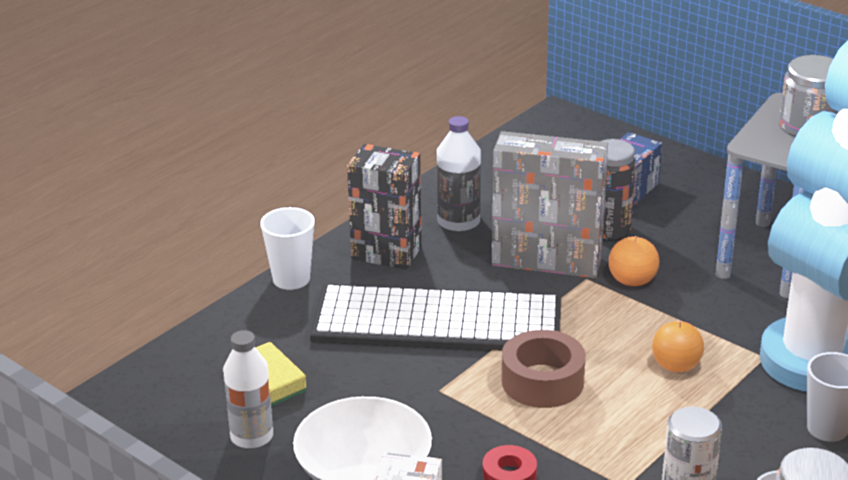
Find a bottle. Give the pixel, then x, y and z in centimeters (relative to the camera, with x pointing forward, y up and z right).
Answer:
[247,393], at (204.7, -19.8, -22.8)

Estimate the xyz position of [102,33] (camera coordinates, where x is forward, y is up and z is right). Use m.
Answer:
(4.644, 0.605, -0.942)

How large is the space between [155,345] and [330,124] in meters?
1.939

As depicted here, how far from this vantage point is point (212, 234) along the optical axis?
3.731 meters

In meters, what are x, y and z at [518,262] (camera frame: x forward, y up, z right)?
(2.433, -0.035, 0.145)

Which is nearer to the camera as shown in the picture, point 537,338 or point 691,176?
point 537,338

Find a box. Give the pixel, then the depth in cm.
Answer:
(548,203), 236.2 cm

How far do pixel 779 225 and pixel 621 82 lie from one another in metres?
0.732

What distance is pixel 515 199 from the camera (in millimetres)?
2372

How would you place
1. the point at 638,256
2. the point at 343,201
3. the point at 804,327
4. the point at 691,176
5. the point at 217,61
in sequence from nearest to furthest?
the point at 804,327 < the point at 638,256 < the point at 691,176 < the point at 343,201 < the point at 217,61

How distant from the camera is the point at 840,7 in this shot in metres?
4.727

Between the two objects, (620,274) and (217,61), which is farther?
(217,61)

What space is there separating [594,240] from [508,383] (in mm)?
320

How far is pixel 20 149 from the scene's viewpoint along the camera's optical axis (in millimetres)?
4079

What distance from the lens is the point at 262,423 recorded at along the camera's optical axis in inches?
82.02

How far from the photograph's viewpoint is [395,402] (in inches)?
82.15

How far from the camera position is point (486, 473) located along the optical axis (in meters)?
2.026

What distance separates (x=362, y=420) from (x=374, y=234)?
41.1cm

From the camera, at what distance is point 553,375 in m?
2.138
